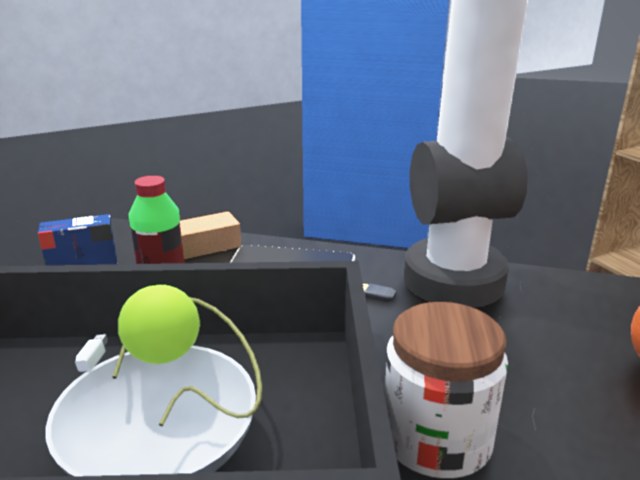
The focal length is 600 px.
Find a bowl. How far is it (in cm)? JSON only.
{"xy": [134, 407], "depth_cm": 47.6}
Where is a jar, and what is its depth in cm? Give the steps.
Pixel: (445, 388)
Opposite edges: (385, 380), (501, 399)
Apparent span = √((501 - 385)² + (399 - 380)²) = 118 px
Actual span ≈ 8.0 cm
Distance from the camera = focal length × actual span / apparent span = 600 × 8.0 / 118 = 40.7 cm
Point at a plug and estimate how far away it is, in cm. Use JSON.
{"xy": [379, 292], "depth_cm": 64.2}
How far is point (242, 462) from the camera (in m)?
0.438
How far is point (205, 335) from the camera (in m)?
0.579
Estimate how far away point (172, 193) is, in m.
2.516
